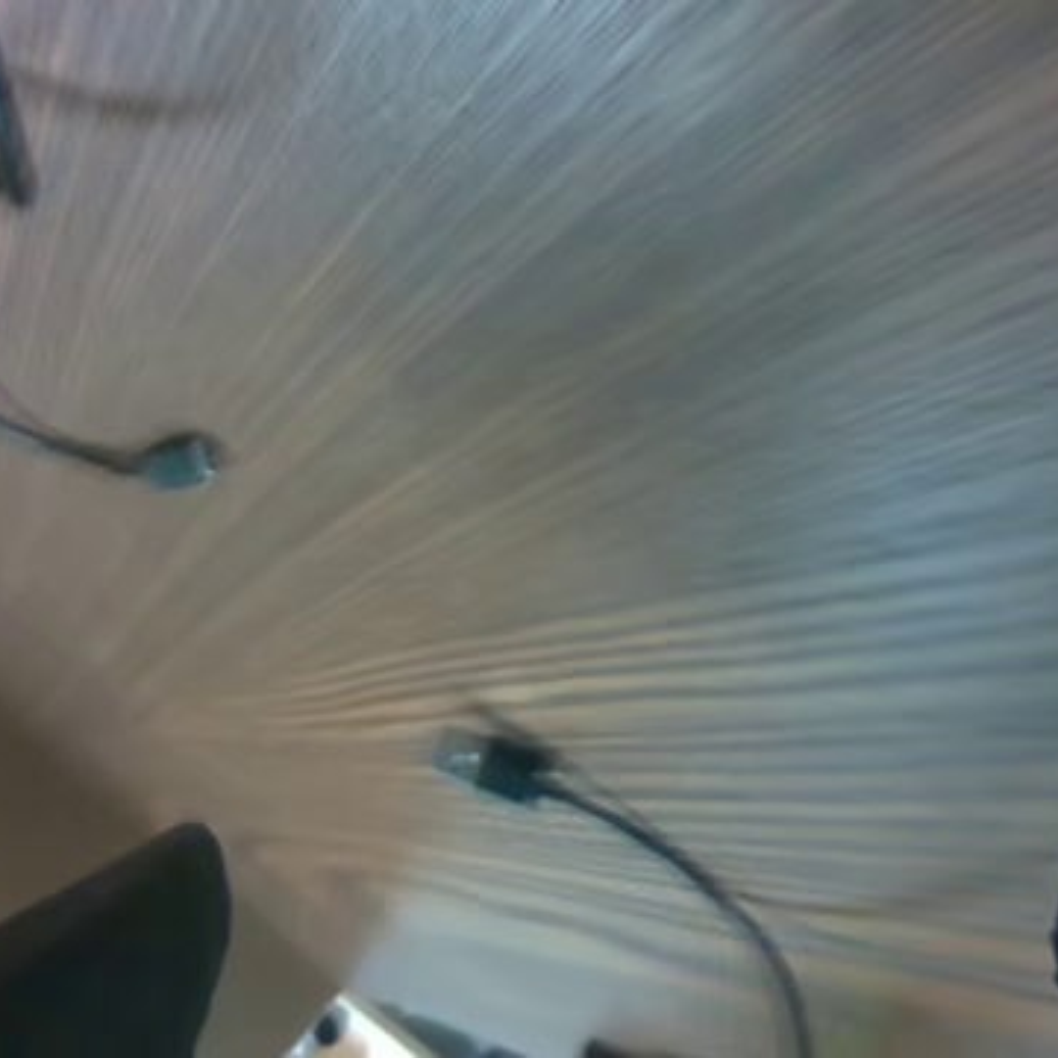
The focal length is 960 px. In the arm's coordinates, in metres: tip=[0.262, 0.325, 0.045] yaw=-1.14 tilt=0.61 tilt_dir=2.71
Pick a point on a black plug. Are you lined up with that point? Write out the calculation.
Black plug: pixel (506, 765)
Going straight down, the gripper lands at: (849, 530)
Error right in the image ≈ -0.069 m
Error up in the image ≈ -0.114 m
Image right, in the arm's axes = (cos(yaw), sin(yaw)) = (cos(-1.14), sin(-1.14)) = (0.418, -0.909)
Image up, in the arm's axes = (-sin(yaw), cos(yaw)) = (0.909, 0.418)
Move = error right × image right + error up × image up = -0.069 × (0.418, -0.909) + (-0.114) × (0.909, 0.418) = (-0.132, 0.015) m
Target = tip + move = (0.262, 0.325) + (-0.132, 0.015) = (0.130, 0.340) m
Length of the move = √((-0.132)² + 0.015²) = 0.133 m
Lined up (within 0.02 m)? 0.133 ≥ 0.02, so no
